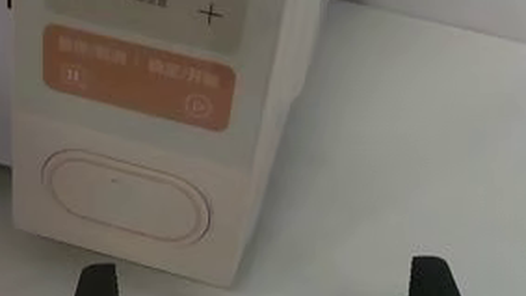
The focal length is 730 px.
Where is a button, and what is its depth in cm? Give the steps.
Pixel: (108, 192)
Edges: (44, 176), (209, 219)
Size in the image = √((209 - 44)² + (219 - 176)²) = 171 px
True size ≈ 5.7 cm
Distance = focal length · true size / size in the image = 730 · 5.7 / 171 = 24.3 cm
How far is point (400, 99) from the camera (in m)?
0.407
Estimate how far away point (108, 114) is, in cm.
22.6
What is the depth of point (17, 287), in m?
0.255
